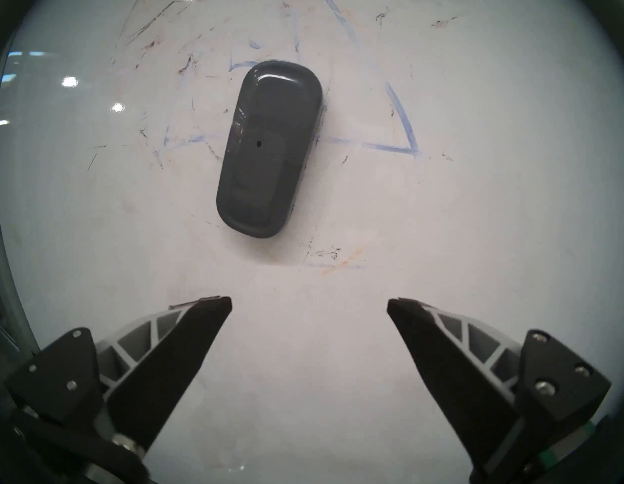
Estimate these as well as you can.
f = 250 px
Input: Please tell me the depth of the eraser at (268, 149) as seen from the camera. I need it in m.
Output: 0.164 m
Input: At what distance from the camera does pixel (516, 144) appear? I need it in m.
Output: 0.154 m
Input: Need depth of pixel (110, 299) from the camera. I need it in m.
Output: 0.272 m
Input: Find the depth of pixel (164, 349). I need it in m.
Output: 0.068 m
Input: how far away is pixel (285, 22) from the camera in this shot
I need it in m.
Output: 0.158 m
